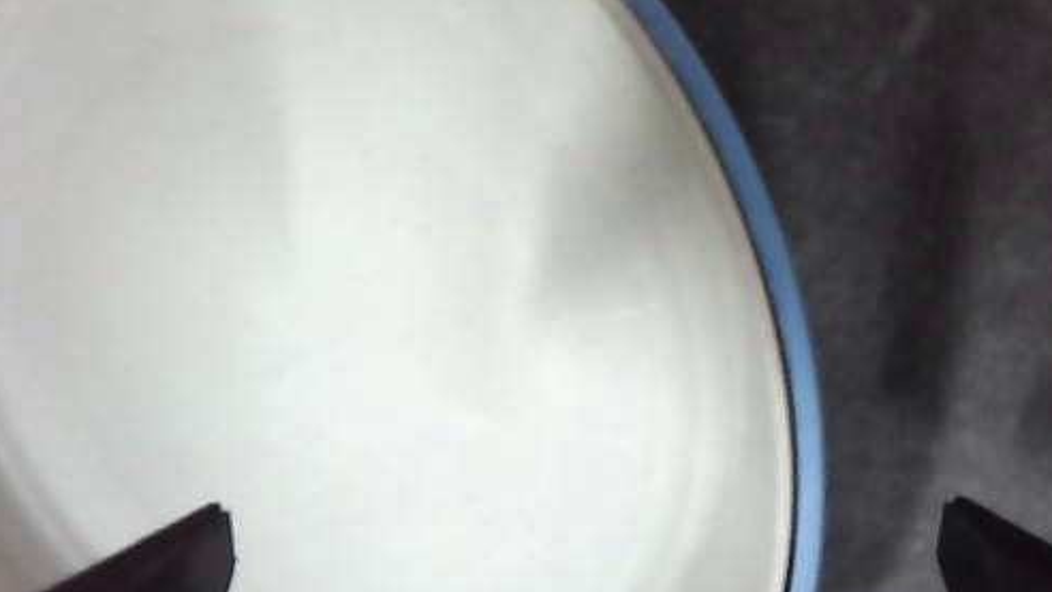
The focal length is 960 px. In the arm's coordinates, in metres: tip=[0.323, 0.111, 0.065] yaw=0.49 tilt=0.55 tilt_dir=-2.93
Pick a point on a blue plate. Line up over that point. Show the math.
Blue plate: at (807, 454)
Going straight down, the gripper lands at: (697, 449)
Error right in the picture ~ 0.023 m
Error up in the picture ~ 0.011 m
Picture right, in the arm's axes = (cos(yaw), sin(yaw)) = (cos(0.49), sin(0.49)) = (0.882, 0.471)
Picture up, in the arm's axes = (-sin(yaw), cos(yaw)) = (-0.471, 0.882)
Move = error right * picture right + error up * picture up = 0.023 * (0.882, 0.471) + 0.011 * (-0.471, 0.882) = (0.015, 0.021) m
New position = tip + move = (0.323, 0.111) + (0.015, 0.021) = (0.338, 0.132) m
Length of the move = sqrt(0.015**2 + 0.021**2) = 0.026 m
Lined up to begin with (within 0.02 m)? 0.026 >= 0.02, so no
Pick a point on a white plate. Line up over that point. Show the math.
White plate: at (315, 283)
Going straight down, the gripper lands at: (697, 449)
Error right in the picture ~ -0.078 m
Error up in the picture ~ 0.018 m
Picture right, in the arm's axes = (cos(yaw), sin(yaw)) = (cos(0.49), sin(0.49)) = (0.882, 0.471)
Picture up, in the arm's axes = (-sin(yaw), cos(yaw)) = (-0.471, 0.882)
Move = error right * picture right + error up * picture up = -0.078 * (0.882, 0.471) + 0.018 * (-0.471, 0.882) = (-0.077, -0.021) m
New position = tip + move = (0.323, 0.111) + (-0.077, -0.021) = (0.246, 0.090) m
Length of the move = sqrt((-0.077)**2 + (-0.021)**2) = 0.080 m
Lined up to begin with (within 0.02 m)? 0.080 >= 0.02, so no
